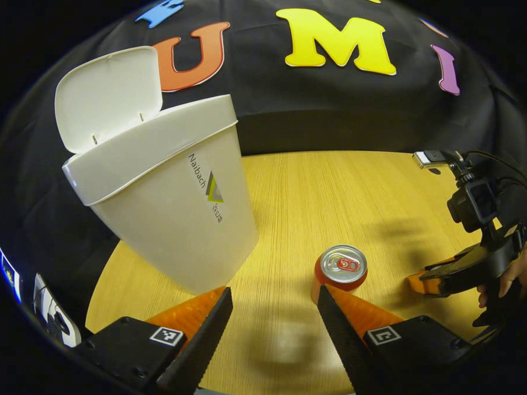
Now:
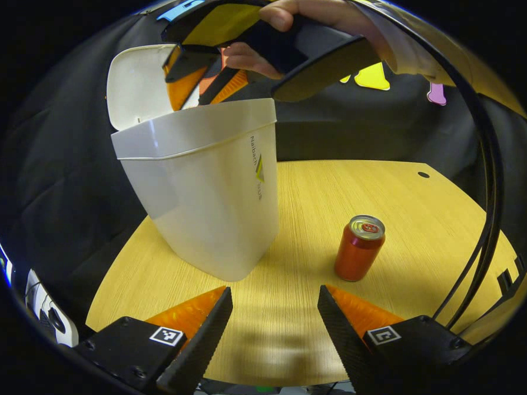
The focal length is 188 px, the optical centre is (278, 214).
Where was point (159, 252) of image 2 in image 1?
[141, 262]
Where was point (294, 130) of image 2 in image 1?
[287, 119]
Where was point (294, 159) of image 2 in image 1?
[288, 151]
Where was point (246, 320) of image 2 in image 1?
hidden
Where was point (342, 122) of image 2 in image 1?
[342, 110]
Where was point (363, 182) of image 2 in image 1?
[363, 180]
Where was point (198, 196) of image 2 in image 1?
[140, 233]
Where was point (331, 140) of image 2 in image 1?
[329, 130]
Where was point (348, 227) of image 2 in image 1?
[321, 264]
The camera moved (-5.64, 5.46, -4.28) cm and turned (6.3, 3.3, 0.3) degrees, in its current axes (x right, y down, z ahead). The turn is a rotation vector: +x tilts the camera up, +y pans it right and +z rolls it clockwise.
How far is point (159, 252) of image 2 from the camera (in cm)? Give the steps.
Same point in image 1: (141, 262)
Lens distortion: too large to triangulate
Depth by eye ≈ 33.1 cm
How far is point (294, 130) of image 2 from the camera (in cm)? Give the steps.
Same point in image 1: (287, 119)
Lens distortion: too large to triangulate
Depth by eye ≈ 55.2 cm
